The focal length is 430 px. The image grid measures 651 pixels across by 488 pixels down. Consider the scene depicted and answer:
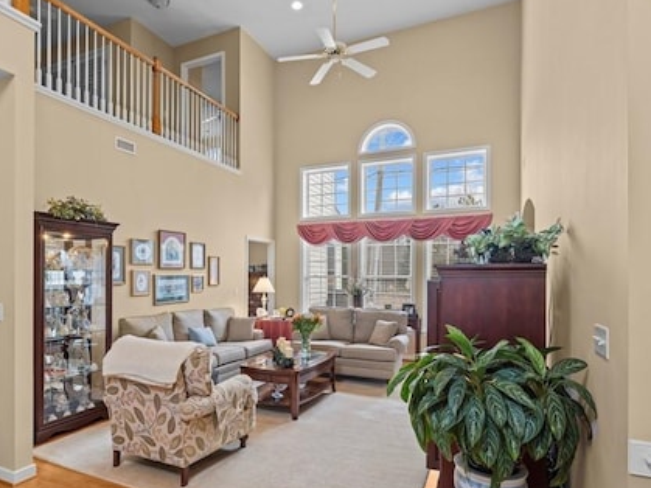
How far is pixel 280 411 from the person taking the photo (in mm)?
4652

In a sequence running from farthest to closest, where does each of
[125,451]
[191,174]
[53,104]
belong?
1. [191,174]
2. [53,104]
3. [125,451]

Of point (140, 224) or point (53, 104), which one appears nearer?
point (53, 104)

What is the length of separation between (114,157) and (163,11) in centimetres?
337

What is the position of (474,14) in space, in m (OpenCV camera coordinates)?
(2.45, -3.82, 7.68)

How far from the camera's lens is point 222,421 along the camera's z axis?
3.19 m

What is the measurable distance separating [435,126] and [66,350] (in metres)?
6.70

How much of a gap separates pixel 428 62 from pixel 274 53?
2960mm

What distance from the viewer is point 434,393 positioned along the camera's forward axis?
2228 millimetres

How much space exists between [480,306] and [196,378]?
6.62ft

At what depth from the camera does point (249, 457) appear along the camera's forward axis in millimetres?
3376

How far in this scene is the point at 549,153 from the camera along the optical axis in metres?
3.88

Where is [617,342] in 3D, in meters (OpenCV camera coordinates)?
(1.17, 0.40, 1.82)

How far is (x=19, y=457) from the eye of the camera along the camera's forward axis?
2.83 metres

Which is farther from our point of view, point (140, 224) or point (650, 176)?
point (140, 224)

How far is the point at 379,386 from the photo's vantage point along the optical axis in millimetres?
5886

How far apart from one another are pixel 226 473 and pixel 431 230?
555 centimetres

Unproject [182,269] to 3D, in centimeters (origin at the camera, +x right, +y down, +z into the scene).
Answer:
(-215, 39, 620)

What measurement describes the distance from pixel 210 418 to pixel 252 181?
18.5 feet

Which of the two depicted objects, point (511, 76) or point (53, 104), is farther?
point (511, 76)

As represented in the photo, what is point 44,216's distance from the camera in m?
3.65

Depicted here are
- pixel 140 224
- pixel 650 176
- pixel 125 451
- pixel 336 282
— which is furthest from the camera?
pixel 336 282

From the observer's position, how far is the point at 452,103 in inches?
307
